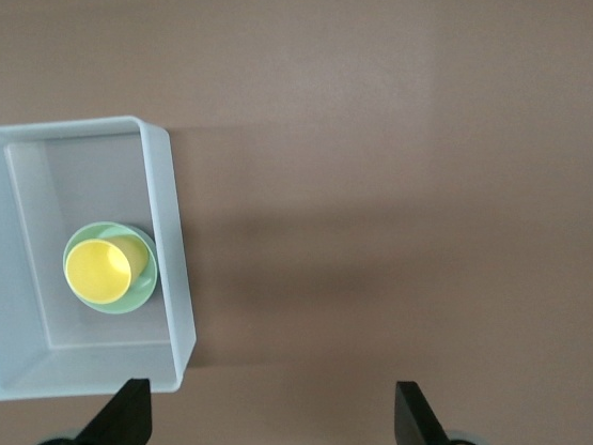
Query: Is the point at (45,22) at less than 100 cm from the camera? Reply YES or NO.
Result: YES.
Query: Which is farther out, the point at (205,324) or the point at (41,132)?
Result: The point at (205,324).
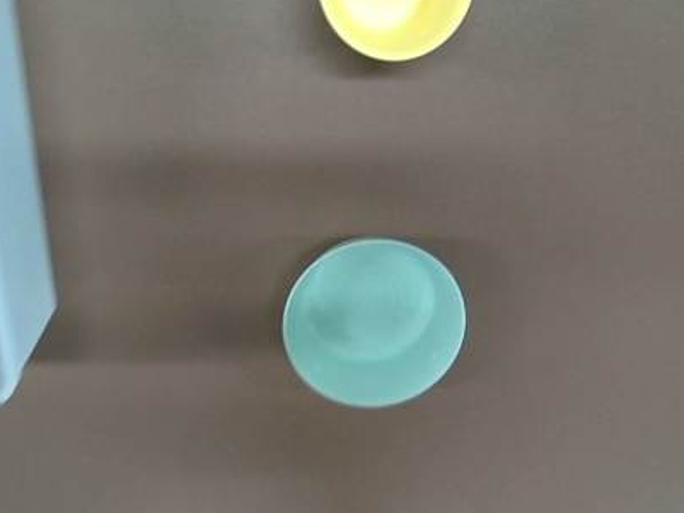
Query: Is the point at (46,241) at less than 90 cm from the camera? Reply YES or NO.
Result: YES.
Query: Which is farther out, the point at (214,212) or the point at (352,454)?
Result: The point at (352,454).
